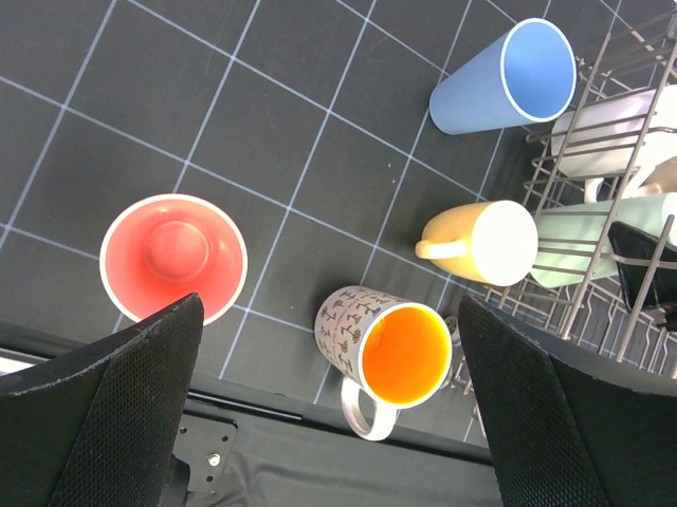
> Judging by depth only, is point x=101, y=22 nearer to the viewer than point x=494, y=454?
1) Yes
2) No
2
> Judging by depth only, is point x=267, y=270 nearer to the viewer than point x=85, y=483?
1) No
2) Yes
1
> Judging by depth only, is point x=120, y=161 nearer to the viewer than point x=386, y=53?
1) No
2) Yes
2
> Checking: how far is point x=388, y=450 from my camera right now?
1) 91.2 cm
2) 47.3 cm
2
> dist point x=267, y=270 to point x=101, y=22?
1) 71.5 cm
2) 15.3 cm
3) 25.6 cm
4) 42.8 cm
3
